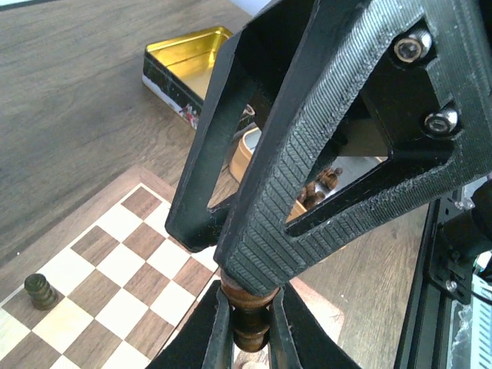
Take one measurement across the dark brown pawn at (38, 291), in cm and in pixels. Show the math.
Actual span ≈ 1.6 cm
Endpoints: (31, 298), (49, 284)
Apparent span = √((49 − 31)² + (298 − 284)²) = 23 px
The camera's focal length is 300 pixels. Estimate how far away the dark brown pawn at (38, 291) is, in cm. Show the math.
Distance from the camera = focal length × actual span / apparent span = 300 × 1.6 / 23 = 20.9 cm
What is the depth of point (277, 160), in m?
0.06
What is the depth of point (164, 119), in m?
0.42
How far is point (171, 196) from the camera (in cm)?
33.1
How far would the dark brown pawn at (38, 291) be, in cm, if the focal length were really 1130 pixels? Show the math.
Distance from the camera = focal length × actual span / apparent span = 1130 × 1.6 / 23 = 78.6 cm
